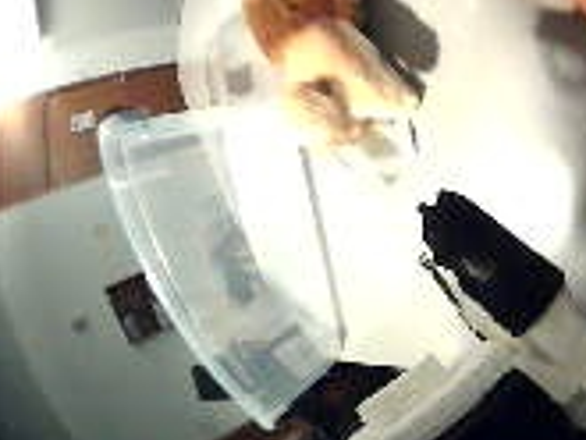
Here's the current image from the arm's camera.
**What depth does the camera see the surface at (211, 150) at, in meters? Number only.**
0.24

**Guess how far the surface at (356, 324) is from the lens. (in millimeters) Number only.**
375

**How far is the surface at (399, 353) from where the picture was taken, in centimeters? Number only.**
32

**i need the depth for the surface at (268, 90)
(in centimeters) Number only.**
30

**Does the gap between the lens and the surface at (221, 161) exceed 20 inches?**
No

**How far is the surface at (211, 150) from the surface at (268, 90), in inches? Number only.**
4

